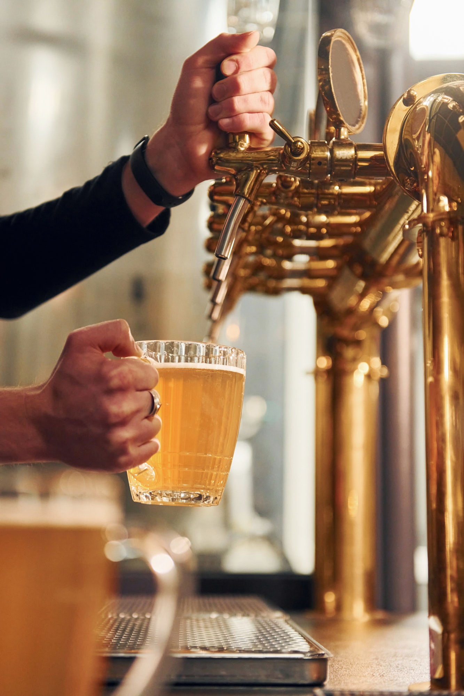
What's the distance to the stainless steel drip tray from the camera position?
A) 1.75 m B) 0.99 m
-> B
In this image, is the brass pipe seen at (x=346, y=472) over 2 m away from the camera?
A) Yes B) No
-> B
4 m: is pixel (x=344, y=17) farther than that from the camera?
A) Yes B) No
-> B
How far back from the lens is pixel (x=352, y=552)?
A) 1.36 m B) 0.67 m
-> A
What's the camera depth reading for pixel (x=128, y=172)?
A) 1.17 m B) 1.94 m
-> A
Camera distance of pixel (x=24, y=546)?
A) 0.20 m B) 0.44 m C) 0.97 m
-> C
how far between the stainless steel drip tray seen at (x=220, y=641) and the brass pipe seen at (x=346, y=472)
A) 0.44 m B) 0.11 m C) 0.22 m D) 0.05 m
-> A
